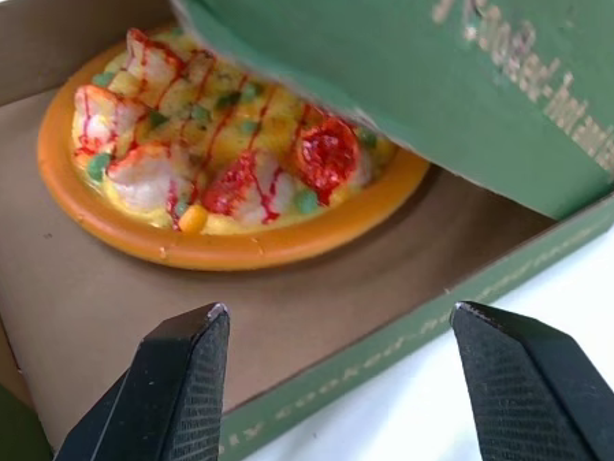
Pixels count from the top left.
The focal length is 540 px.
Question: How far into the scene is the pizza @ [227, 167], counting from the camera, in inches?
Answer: 7.9 in

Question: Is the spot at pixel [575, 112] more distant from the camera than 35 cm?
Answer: No

